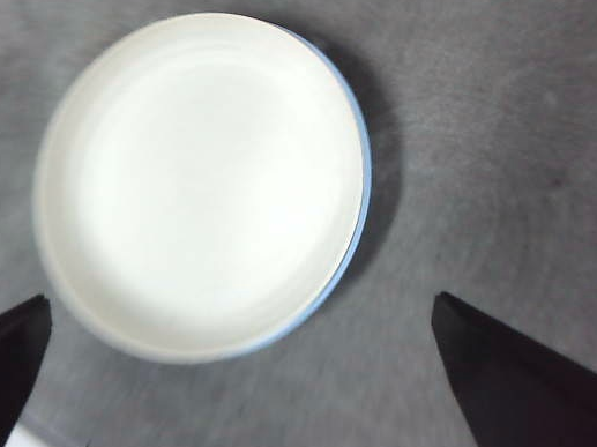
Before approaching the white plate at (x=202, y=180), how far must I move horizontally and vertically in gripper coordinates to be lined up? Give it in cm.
left by 2.4 cm, then down by 4.1 cm
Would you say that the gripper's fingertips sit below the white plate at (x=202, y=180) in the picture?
yes
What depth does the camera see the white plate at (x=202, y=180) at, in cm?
31.9 cm
